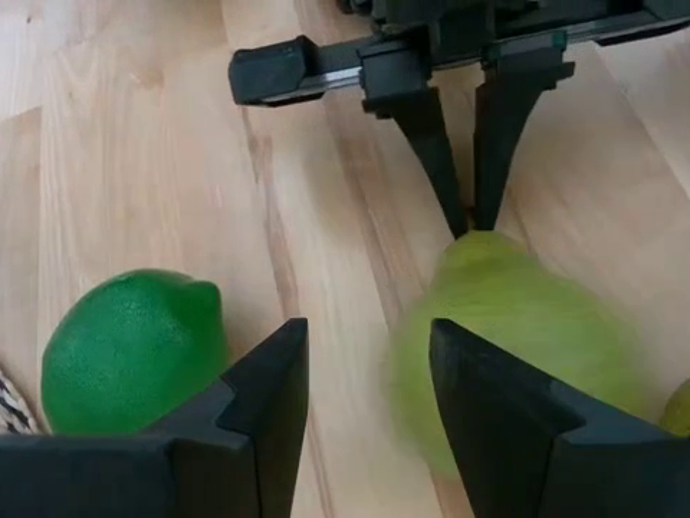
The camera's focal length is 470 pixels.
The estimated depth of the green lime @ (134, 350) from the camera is 17cm.
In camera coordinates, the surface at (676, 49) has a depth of 23cm.
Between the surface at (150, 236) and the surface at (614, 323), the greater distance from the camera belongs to the surface at (150, 236).
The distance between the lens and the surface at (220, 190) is 26cm.
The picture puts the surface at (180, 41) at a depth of 30cm.
